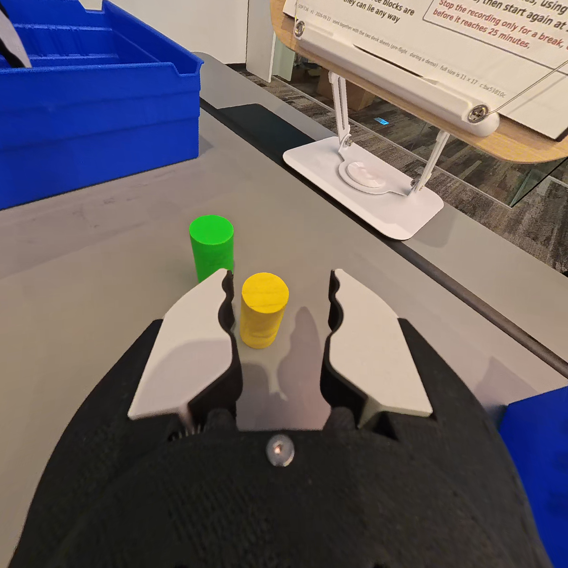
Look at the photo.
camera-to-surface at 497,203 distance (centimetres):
204.1
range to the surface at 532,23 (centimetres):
16.3
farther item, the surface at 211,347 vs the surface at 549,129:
surface at 549,129
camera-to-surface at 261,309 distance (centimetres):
14.2
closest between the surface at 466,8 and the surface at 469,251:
surface at 466,8
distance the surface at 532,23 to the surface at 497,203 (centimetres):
255.9
